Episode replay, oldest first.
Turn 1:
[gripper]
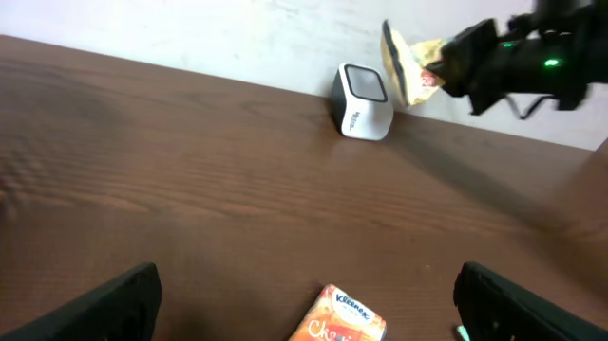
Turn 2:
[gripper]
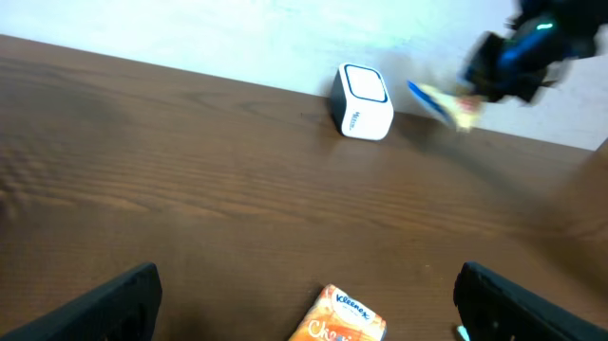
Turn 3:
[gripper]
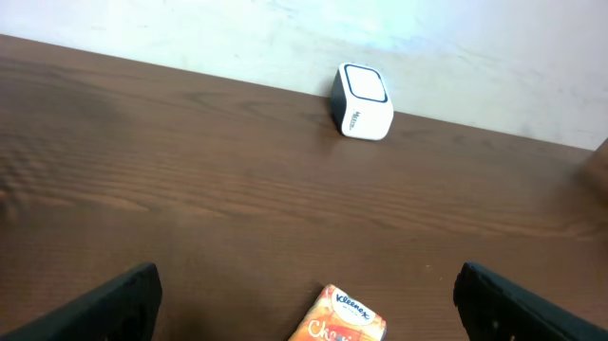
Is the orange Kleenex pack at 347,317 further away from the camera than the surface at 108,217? no
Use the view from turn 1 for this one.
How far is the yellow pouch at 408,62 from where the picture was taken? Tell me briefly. Somewhere near 38.7 cm.
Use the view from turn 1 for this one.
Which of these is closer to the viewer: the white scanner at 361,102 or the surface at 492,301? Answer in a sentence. The surface at 492,301 is in front.
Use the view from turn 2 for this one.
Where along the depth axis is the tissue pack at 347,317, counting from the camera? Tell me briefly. Roughly 23.0 cm.
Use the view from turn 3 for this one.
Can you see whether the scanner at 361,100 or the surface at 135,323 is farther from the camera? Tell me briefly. The scanner at 361,100, I'd say.
